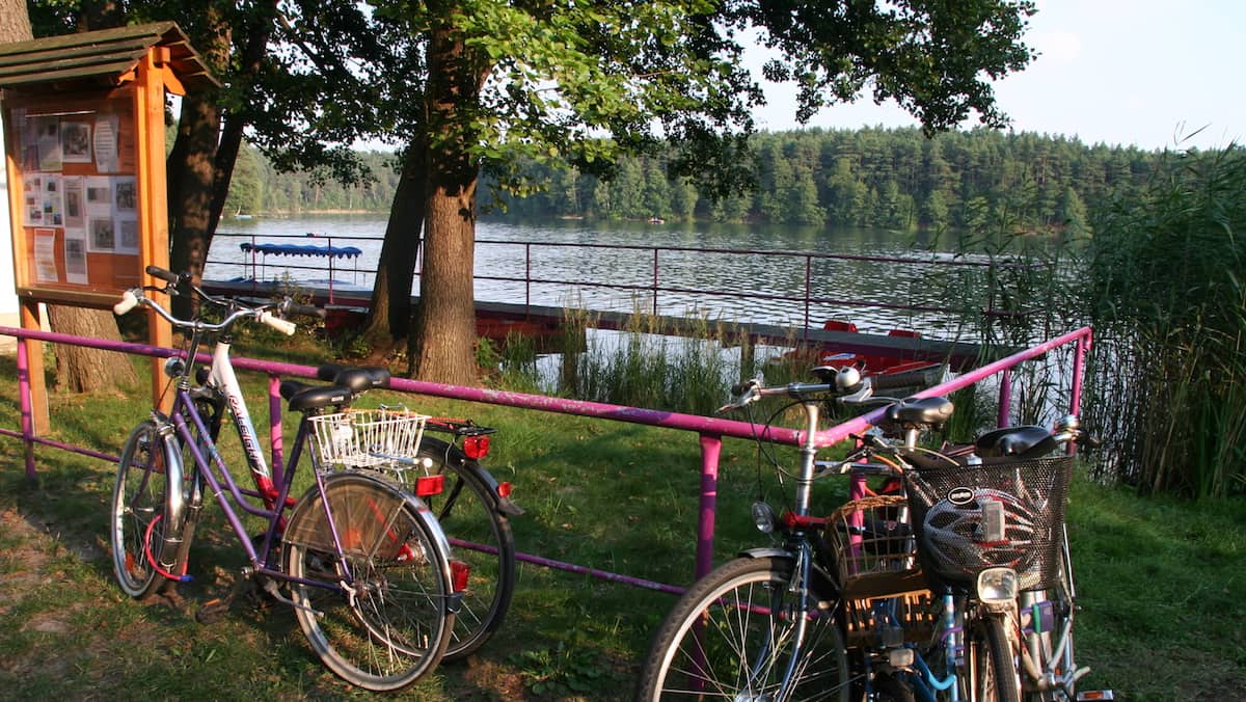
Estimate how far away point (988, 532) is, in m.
2.242
